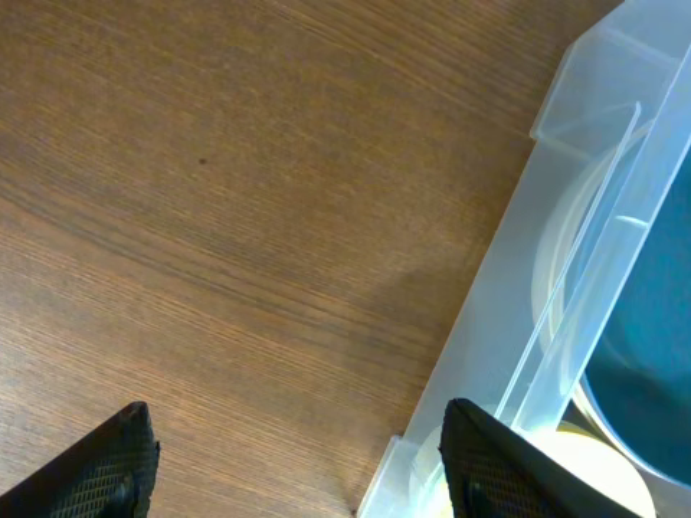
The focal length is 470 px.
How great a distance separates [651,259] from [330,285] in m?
0.19

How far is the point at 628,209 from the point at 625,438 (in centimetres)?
13.8

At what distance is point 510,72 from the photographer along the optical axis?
295 mm

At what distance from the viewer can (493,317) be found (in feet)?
0.92

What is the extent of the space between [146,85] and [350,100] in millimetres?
120

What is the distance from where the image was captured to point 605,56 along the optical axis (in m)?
0.27

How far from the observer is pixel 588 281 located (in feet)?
0.58

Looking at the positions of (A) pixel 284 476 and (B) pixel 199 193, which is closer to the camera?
(B) pixel 199 193

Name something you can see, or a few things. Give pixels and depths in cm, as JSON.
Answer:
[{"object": "yellow bowl", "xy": [590, 461], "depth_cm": 24.4}]

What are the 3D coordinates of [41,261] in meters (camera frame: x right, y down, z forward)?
(-0.179, 0.001, 0.259)

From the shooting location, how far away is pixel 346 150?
11.15 inches

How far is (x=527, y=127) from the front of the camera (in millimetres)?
300

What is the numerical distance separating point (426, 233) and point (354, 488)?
16.9 centimetres

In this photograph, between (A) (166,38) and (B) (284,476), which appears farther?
(B) (284,476)

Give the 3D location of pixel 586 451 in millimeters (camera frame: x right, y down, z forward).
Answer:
(119, 96, 242)

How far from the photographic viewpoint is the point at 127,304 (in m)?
0.27

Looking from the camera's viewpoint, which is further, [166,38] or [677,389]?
[677,389]

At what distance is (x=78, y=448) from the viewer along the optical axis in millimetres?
69
